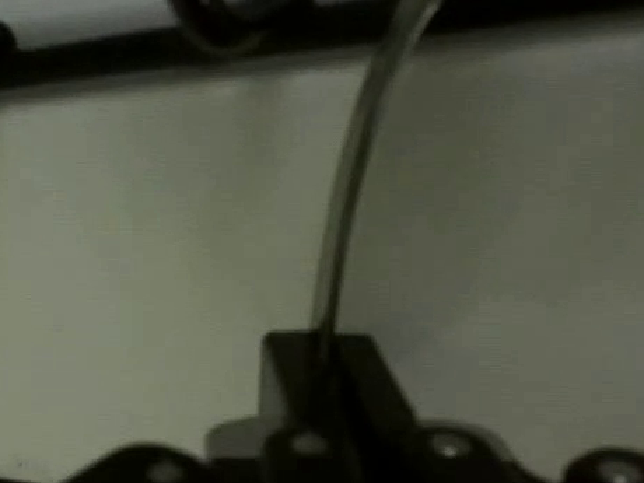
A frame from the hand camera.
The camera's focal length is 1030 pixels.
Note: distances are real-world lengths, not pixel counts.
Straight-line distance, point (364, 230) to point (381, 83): 2.8 centimeters.
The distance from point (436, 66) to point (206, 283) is 5.9 centimeters.
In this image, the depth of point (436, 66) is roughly 15.3 centimeters.
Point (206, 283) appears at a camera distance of 18.7 centimeters.
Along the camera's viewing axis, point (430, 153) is 16.0 centimeters out.
